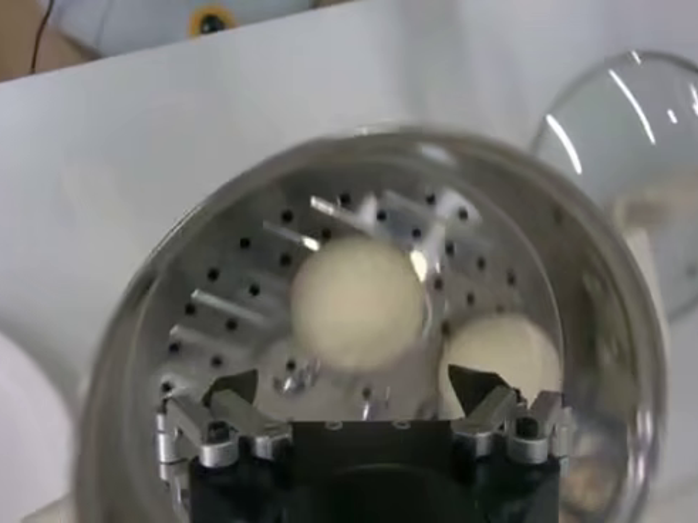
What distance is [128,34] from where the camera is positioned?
83.4cm

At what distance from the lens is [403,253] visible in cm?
28.6

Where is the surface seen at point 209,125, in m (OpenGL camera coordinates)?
(-0.117, 0.113, -0.389)

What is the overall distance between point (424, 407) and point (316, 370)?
0.08 m

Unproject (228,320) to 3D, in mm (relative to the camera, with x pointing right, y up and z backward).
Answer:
(-69, -34, -264)

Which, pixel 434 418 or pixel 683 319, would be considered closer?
pixel 434 418

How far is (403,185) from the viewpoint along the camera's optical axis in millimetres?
280

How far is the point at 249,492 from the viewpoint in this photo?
0.13 m

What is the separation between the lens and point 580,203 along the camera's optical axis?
0.23 meters

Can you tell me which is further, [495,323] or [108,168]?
[108,168]

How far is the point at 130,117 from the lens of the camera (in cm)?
37.3

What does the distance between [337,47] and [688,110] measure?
39.3 centimetres

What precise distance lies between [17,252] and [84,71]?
15.2 centimetres

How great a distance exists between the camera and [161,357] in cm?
25.2

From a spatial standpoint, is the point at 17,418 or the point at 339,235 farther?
the point at 17,418

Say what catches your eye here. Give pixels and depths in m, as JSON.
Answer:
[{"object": "baozi", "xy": [358, 302], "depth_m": 0.239}]

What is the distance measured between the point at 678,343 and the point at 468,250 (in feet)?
1.31

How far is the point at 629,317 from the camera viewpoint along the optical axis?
25.8 centimetres
